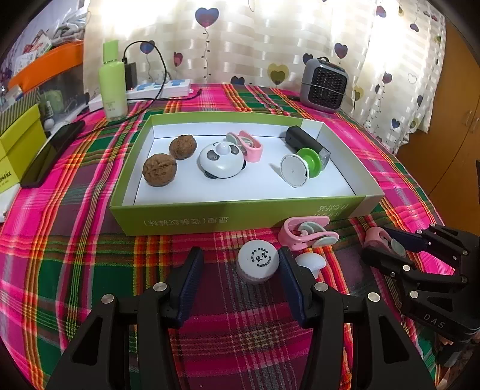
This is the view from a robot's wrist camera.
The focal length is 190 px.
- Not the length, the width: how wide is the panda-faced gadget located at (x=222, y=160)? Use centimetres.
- Just about 4.3 cm.
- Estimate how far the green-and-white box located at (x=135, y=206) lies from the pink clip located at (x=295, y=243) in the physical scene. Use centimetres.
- Somewhere around 11.1 cm.
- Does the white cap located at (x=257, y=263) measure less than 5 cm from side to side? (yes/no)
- yes
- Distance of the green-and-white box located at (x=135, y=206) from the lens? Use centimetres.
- Depth: 10.1 cm.
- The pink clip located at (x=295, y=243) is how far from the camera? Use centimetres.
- About 12.8 cm from the camera.
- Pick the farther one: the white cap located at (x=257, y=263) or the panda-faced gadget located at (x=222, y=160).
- I think the panda-faced gadget.
